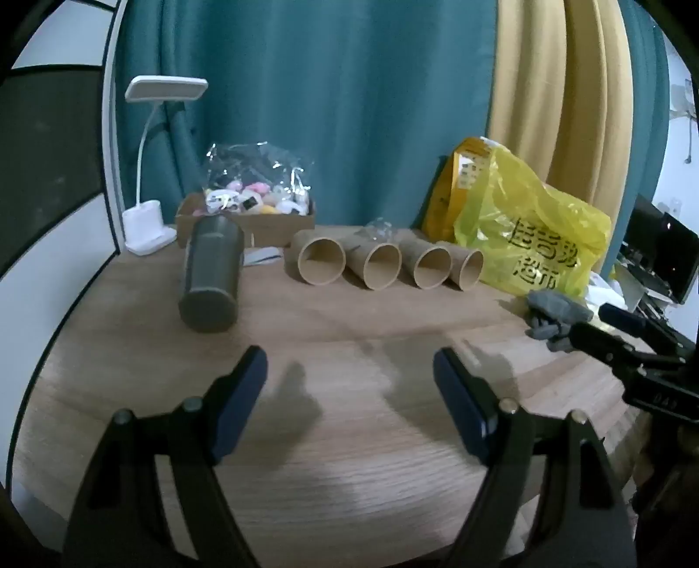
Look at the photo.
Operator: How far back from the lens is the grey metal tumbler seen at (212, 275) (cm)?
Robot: about 25.9 cm
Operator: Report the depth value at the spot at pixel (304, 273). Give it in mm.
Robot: about 378 mm
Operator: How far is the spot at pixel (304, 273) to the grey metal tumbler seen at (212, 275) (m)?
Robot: about 0.144 m
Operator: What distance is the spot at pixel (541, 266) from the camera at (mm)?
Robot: about 405 mm
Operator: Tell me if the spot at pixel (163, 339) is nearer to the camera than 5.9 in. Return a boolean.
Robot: false
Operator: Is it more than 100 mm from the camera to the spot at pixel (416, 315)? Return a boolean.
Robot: true
